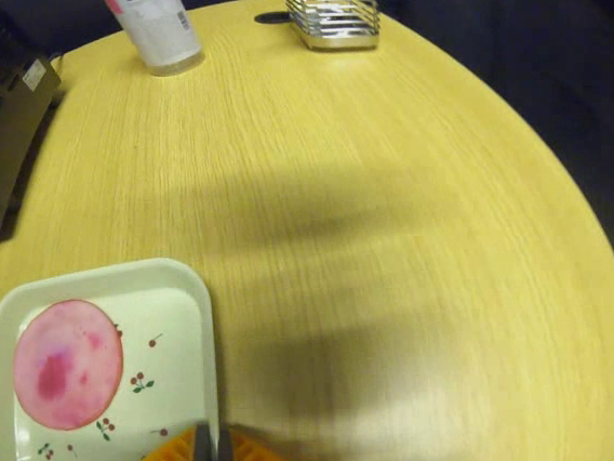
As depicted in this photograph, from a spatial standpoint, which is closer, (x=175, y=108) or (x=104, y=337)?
(x=104, y=337)

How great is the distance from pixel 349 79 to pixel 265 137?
110mm

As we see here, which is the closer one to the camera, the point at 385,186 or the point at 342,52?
the point at 385,186

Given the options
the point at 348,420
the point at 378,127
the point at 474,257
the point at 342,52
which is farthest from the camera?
the point at 342,52

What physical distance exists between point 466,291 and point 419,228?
0.156 feet

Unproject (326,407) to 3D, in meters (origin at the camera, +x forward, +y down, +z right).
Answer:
(0.146, 0.092, 0.014)

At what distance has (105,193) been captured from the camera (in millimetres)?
229

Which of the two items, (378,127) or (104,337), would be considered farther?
(378,127)

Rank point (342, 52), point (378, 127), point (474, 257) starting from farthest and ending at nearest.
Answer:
point (342, 52)
point (378, 127)
point (474, 257)

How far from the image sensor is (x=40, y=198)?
23.6 centimetres

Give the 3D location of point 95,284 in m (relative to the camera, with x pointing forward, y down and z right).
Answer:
(0.172, 0.032, -0.118)

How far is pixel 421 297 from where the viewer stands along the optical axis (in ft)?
0.574

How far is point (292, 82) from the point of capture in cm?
28.5

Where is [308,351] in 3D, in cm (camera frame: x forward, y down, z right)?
(16.2, 6.6, 0.3)

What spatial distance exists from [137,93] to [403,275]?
30.7cm

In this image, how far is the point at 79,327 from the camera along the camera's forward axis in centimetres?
16.5

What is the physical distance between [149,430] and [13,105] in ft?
1.084

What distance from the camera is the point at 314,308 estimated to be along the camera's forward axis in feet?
0.570

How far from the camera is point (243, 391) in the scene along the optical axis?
15.0 centimetres

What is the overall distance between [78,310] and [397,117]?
0.874 feet

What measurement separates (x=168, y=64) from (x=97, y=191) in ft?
0.579

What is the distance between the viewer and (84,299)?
0.176 meters

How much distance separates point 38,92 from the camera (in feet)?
0.875
